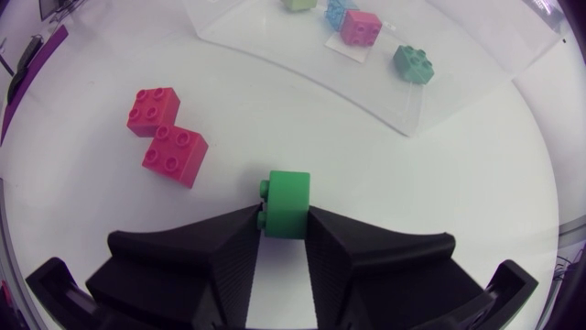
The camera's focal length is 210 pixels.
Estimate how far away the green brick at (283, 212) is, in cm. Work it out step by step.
Real size ≈ 3.2 cm
Endpoints: (281, 237), (287, 171)
Size in the image = √((287 − 281)² + (237 − 171)²) = 66 px
Depth = focal length × real size ÷ size in the image = 210 × 3.2 ÷ 66 = 10.2 cm
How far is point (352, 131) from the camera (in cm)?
14.5
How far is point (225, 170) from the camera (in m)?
0.129
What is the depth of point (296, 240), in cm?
11.6
